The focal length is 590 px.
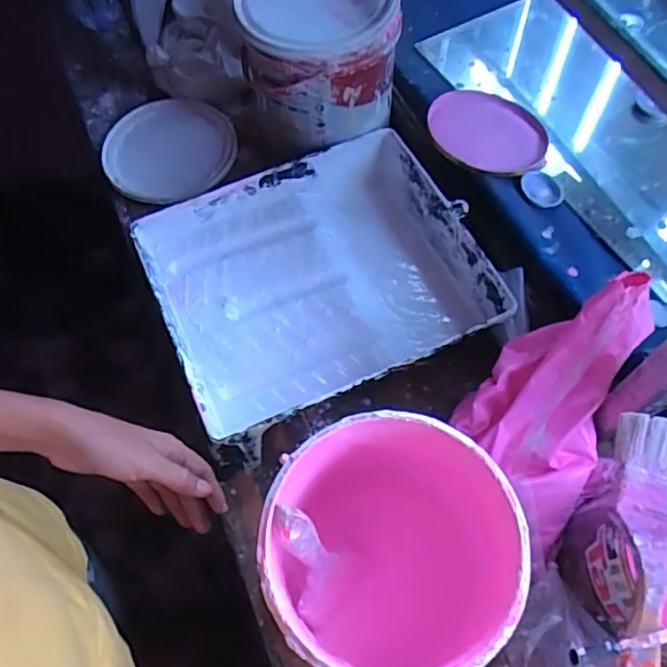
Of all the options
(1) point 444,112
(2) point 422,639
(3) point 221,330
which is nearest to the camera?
(2) point 422,639

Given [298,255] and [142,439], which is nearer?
[142,439]

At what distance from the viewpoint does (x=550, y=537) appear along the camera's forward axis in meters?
0.545

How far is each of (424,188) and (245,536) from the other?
433 millimetres

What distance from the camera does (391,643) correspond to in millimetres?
510

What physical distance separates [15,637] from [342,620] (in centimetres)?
31.0

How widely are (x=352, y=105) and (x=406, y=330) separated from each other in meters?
0.263

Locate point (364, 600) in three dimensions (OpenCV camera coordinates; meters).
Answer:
(0.027, 0.240, 0.530)

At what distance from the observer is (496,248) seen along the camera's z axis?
26.13 inches

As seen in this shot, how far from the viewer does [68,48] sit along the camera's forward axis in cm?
97.6

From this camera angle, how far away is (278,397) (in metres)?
0.598

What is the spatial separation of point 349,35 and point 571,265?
340mm

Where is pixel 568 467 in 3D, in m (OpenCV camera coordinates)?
(0.226, 0.129, 0.569)

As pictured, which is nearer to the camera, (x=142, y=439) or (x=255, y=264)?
(x=142, y=439)

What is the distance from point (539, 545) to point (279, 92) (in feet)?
1.763

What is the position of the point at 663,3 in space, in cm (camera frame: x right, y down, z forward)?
(24.2, -24.3, 43.7)

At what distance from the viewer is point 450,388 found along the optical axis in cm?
64.2

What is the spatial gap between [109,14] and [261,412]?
698 mm

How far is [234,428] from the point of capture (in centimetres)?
56.2

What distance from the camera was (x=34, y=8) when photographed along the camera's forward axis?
3.160ft

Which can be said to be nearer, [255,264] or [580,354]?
[580,354]

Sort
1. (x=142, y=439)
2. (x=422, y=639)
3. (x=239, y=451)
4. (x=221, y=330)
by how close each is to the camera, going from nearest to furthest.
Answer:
1. (x=142, y=439)
2. (x=422, y=639)
3. (x=239, y=451)
4. (x=221, y=330)

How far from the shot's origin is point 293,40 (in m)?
0.587
